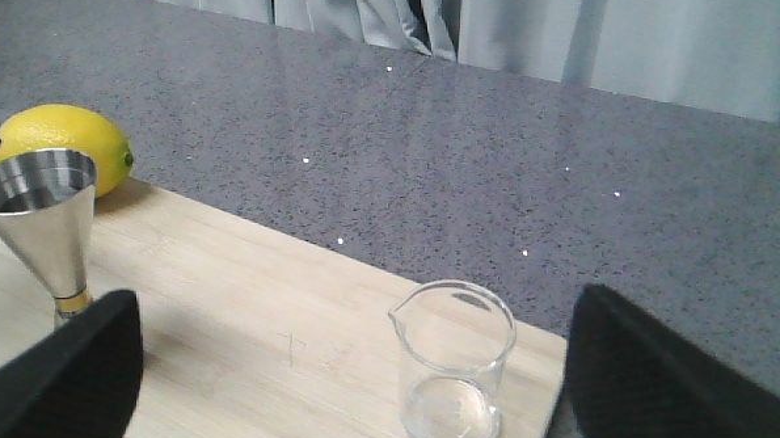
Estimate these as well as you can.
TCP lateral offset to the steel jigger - 13.3 centimeters left
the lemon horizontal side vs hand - left
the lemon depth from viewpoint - 39.9 centimeters
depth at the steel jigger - 26.4 centimeters
